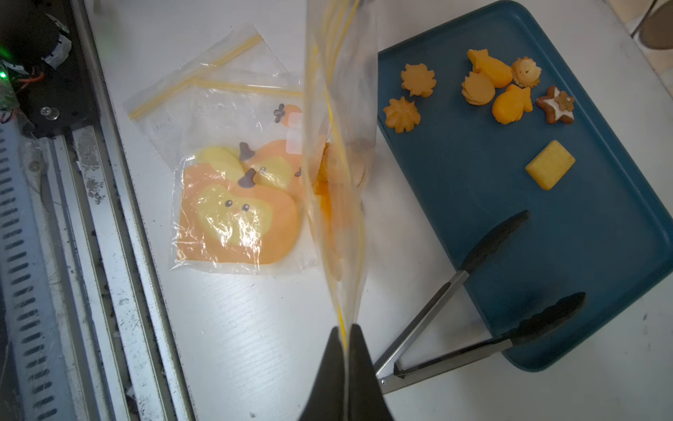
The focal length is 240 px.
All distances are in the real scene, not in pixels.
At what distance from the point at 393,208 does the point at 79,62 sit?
1.304ft

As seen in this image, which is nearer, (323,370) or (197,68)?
(323,370)

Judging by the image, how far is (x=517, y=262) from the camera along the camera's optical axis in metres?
0.271

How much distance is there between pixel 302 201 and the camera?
26.7cm

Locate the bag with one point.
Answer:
[342, 109]

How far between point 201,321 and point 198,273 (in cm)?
4.6

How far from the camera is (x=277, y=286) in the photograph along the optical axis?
0.251 meters

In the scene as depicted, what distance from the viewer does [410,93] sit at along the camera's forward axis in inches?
11.43

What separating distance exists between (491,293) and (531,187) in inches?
5.24

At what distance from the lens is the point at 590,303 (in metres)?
0.269

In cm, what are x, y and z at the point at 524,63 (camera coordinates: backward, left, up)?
(-31.2, -24.3, 17.7)

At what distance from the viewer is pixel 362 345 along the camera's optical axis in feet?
0.270

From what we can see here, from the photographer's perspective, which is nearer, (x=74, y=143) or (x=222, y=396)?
(x=222, y=396)

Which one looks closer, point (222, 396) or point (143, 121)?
point (222, 396)

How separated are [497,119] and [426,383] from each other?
0.298 meters

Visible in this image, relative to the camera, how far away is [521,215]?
0.270 m

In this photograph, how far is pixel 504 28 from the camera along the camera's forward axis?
13.08 inches

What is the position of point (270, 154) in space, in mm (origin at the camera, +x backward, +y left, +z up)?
(-274, 83, 57)
